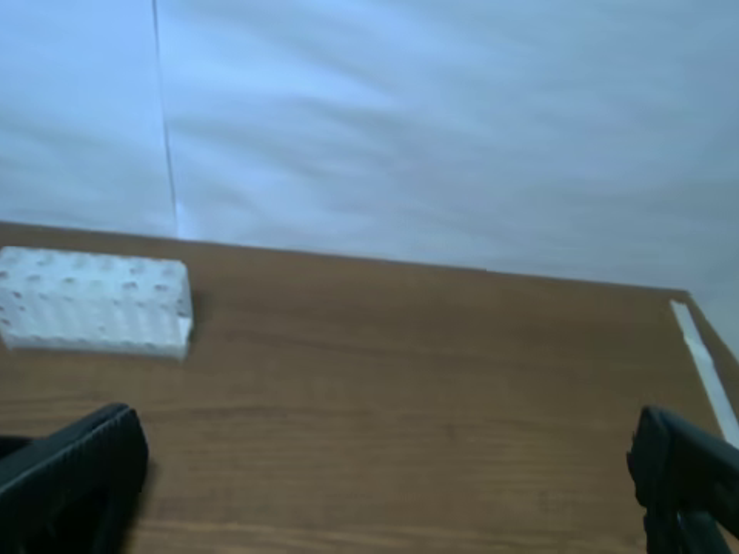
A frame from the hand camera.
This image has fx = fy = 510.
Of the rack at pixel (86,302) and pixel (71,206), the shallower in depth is the rack at pixel (86,302).
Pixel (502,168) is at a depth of 64 centimeters.
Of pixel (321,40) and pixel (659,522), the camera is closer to pixel (659,522).
